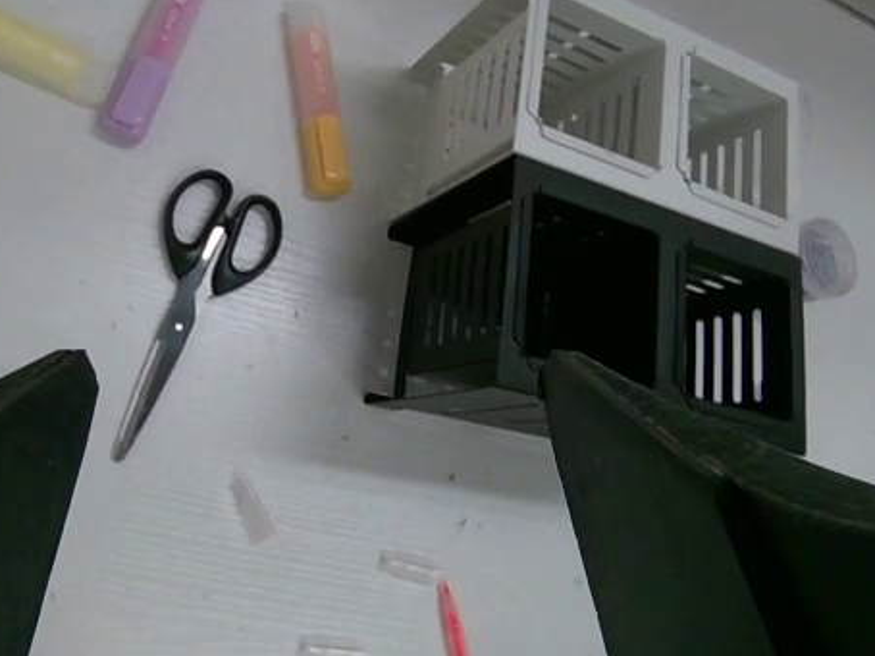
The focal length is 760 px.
lateral gap to the red-orange pen at (450, 618) - 6.4 cm to the right
measured fingertip distance to the orange pen at (322, 137) - 29.5 cm
tool tip to the red-orange pen at (450, 618) along axis - 3.6 cm
